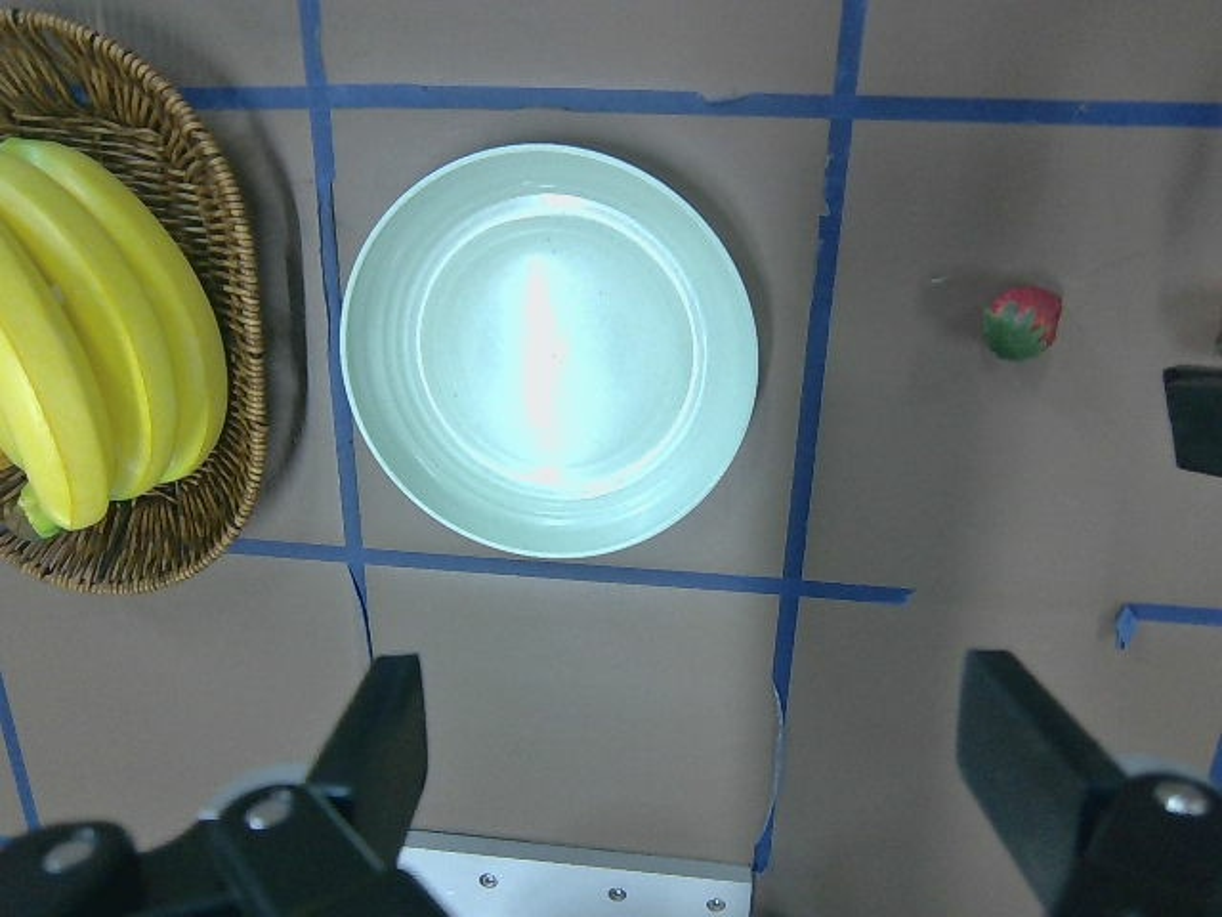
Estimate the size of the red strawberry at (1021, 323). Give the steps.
Actual size ~ 3.1 cm
Edges: (984, 323), (1056, 323)
Apparent size = 1056 - 984 = 72 px
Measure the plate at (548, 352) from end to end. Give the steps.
Actual size ~ 19.7 cm
Edges: (340, 350), (757, 350)
Apparent size = 757 - 340 = 417 px
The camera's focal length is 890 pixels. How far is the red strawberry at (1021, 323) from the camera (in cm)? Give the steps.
Depth = focal length * actual size / apparent size = 890 * 3.1 / 72 = 38.3 cm
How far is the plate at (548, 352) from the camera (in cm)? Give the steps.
Depth = focal length * actual size / apparent size = 890 * 19.7 / 417 = 42.0 cm
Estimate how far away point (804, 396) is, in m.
0.434
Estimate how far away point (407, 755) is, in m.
0.132
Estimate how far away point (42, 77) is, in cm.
40.5
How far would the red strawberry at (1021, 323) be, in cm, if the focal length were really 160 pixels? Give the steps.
Depth = focal length * actual size / apparent size = 160 * 3.1 / 72 = 6.9 cm
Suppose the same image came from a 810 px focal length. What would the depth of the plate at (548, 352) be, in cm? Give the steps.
Depth = focal length * actual size / apparent size = 810 * 19.7 / 417 = 38.3 cm
